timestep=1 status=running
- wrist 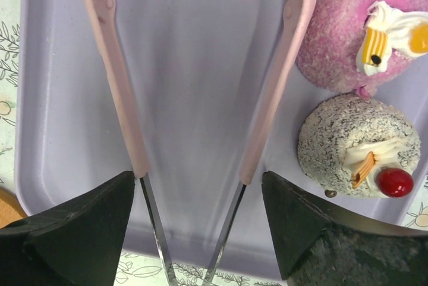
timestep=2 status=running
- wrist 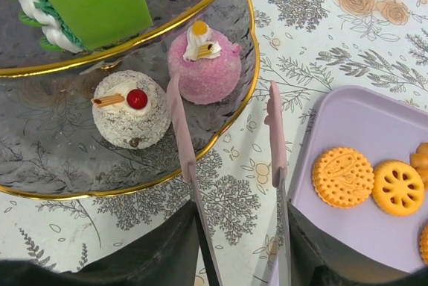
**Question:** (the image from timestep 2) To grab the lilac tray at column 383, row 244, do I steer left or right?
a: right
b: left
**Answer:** a: right

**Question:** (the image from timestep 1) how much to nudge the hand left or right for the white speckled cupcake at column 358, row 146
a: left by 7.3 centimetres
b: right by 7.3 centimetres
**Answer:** b: right by 7.3 centimetres

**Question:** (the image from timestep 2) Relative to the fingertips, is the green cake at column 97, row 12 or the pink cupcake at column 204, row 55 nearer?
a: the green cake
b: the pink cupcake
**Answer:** a: the green cake

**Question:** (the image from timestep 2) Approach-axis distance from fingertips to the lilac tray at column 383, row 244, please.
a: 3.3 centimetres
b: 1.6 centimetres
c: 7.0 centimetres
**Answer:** a: 3.3 centimetres

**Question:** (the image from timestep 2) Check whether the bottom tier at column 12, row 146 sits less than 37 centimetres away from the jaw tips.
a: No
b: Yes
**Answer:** b: Yes

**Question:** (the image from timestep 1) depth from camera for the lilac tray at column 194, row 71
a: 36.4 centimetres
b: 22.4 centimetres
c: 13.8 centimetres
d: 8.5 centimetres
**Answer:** c: 13.8 centimetres

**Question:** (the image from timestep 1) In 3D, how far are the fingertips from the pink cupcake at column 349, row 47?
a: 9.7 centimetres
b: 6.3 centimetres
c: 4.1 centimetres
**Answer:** a: 9.7 centimetres

